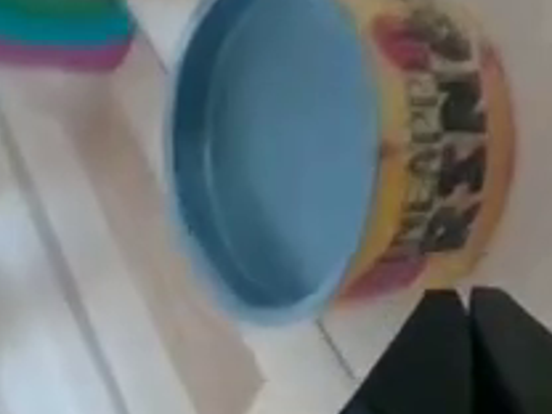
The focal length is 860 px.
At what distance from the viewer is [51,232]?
1.438 feet

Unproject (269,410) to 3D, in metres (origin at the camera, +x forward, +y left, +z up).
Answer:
(0.292, 0.001, -0.068)

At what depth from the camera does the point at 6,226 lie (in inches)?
19.28

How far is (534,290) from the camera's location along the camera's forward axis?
147 millimetres

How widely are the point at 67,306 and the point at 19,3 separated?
0.510ft

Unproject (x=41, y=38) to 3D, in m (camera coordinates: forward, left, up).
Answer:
(0.344, 0.090, 0.065)

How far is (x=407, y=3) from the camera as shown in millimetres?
145

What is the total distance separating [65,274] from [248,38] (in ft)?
0.946

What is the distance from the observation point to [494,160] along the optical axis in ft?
0.480

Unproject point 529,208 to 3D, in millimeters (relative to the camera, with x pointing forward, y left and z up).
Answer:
(147, -44, 0)

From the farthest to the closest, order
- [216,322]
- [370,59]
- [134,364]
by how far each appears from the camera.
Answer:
[134,364], [216,322], [370,59]

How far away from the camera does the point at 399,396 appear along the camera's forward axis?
0.075m

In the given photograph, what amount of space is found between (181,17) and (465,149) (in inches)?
4.78

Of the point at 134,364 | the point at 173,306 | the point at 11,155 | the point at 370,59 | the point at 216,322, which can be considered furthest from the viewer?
the point at 11,155

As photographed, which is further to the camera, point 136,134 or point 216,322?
point 136,134

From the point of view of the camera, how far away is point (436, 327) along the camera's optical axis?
92 mm

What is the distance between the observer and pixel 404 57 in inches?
5.34

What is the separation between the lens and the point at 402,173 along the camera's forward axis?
132 mm

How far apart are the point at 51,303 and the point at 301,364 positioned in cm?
20.1

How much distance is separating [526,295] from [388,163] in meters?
0.039

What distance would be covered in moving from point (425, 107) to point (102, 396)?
299 millimetres

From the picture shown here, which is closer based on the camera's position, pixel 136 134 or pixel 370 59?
pixel 370 59

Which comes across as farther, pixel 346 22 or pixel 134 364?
pixel 134 364
